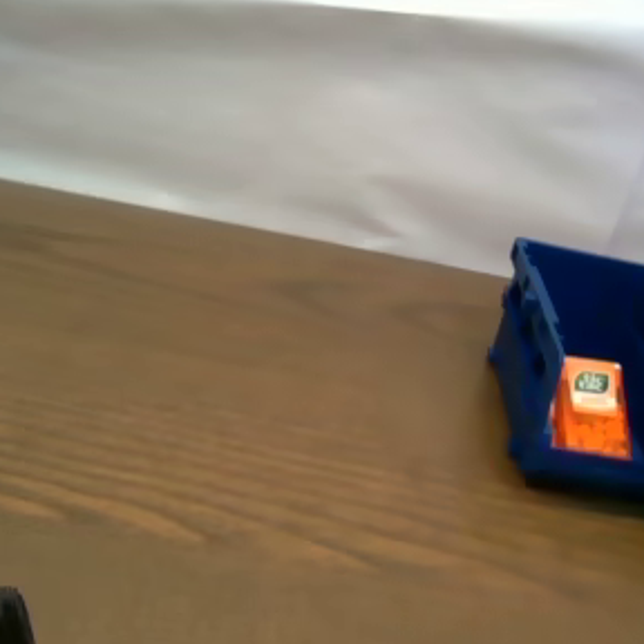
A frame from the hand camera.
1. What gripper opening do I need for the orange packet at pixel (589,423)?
The orange packet at pixel (589,423) is roughly 3.7 cm across.
